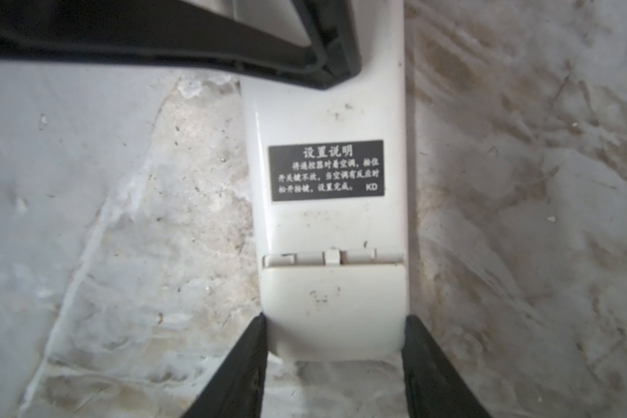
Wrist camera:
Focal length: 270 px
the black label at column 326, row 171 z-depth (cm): 9
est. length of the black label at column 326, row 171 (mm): 36
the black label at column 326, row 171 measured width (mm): 16
